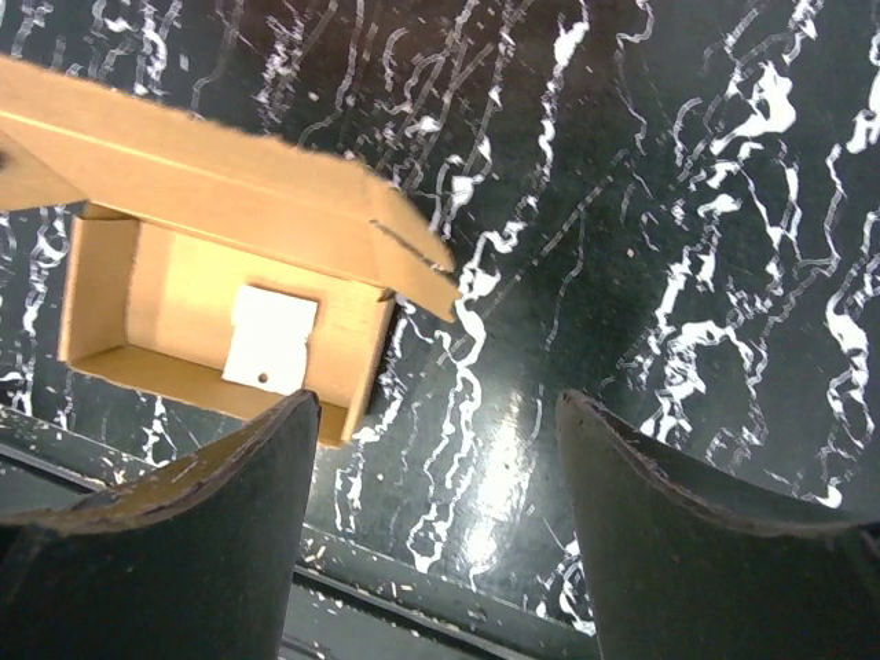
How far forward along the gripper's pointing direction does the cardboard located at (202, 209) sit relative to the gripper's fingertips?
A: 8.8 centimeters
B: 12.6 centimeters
B
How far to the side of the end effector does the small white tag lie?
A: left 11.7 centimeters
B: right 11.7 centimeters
A
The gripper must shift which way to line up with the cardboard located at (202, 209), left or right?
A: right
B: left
B
